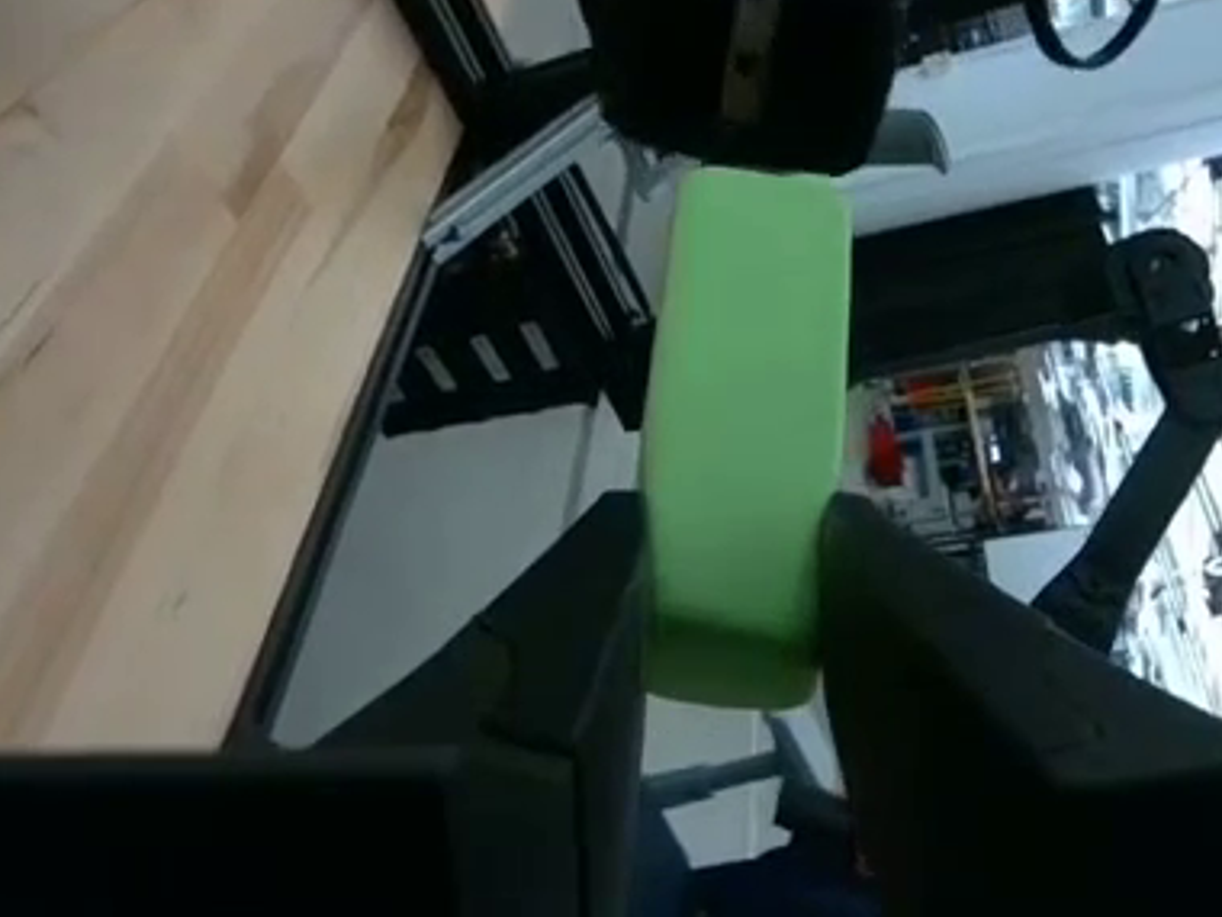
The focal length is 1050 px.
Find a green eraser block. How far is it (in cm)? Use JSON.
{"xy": [741, 458], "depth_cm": 10.6}
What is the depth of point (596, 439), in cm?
297.9
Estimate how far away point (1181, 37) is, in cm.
360.4
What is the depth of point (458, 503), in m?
2.12
